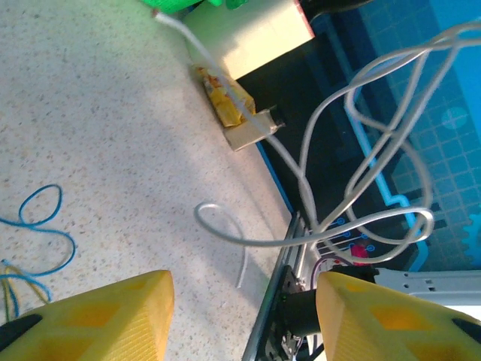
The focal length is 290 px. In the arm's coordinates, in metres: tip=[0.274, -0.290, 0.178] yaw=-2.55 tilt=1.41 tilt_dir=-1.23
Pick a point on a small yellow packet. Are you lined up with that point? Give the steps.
Small yellow packet: pixel (231, 116)
Where the gripper would land if lowered vertically: left of the picture
Error right in the picture ≈ 0.136 m
Error up in the picture ≈ 0.389 m
Picture right, in the arm's axes = (cos(yaw), sin(yaw)) = (cos(-2.55), sin(-2.55)) = (-0.830, -0.558)
Picture up, in the arm's axes = (-sin(yaw), cos(yaw)) = (0.558, -0.830)
Move = error right · picture right + error up · picture up = 0.136 · (-0.830, -0.558) + 0.389 · (0.558, -0.830) = (0.104, -0.399) m
Goal = tip + move = (0.274, -0.290) + (0.104, -0.399) = (0.378, -0.689) m
Distance to move = √(0.104² + (-0.399)²) = 0.412 m
Lined up (within 0.02 m)? 0.412 ≥ 0.02, so no
